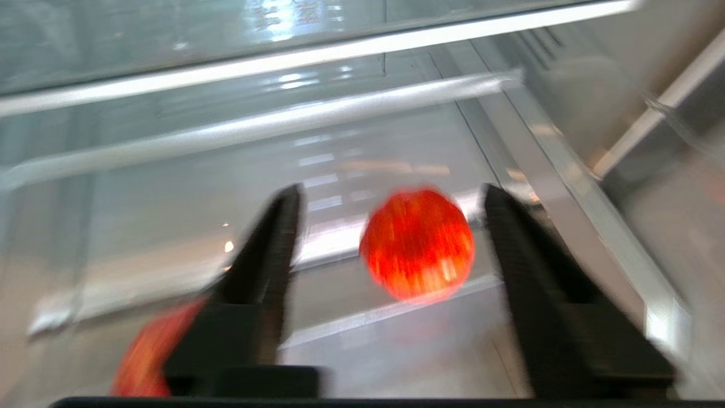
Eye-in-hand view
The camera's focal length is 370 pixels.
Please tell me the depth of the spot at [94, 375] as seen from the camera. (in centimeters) around 30.2 centimeters
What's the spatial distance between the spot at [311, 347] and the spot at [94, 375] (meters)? around 0.180 meters
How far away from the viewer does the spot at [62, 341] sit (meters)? around 0.314 meters
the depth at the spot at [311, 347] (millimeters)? around 339 millimeters
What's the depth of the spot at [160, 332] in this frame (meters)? around 0.205 meters
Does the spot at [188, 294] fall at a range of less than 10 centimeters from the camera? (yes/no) no
